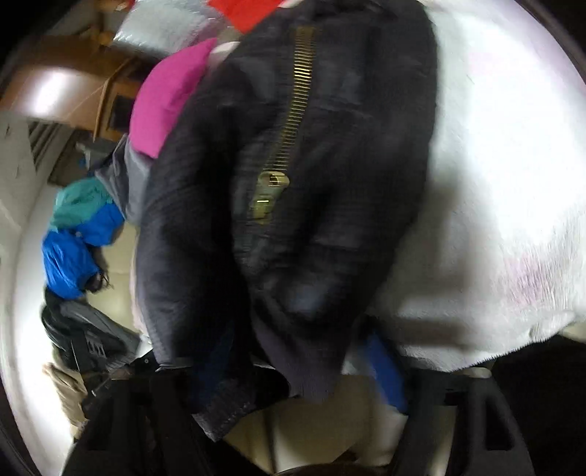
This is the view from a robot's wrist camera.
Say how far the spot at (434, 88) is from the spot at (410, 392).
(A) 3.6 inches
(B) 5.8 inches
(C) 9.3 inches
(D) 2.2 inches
(B)
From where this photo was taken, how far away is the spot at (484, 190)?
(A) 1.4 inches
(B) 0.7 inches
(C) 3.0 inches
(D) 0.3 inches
(C)
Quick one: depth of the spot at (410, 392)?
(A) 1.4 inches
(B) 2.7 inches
(B)
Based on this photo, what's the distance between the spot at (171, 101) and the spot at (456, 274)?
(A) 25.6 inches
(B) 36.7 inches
(A)
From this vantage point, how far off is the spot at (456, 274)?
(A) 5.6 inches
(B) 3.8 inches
(B)
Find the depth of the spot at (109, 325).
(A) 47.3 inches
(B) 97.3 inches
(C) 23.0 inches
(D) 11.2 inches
(C)
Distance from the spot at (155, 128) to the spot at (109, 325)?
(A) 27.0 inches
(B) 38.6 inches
(A)
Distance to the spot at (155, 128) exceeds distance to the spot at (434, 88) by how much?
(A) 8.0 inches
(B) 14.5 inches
(B)
